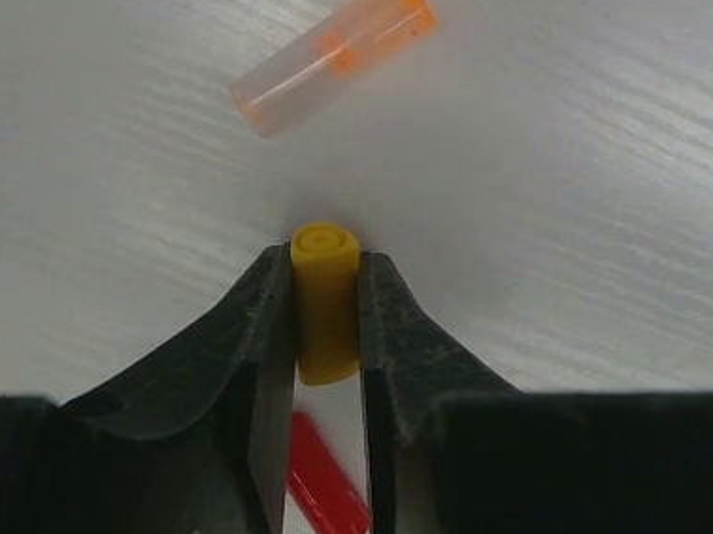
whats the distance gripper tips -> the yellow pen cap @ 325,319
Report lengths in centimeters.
Around 1.6 cm
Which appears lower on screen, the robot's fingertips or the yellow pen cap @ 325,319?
The yellow pen cap @ 325,319
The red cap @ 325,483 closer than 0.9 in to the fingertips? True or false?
False
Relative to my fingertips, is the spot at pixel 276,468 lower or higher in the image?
Lower
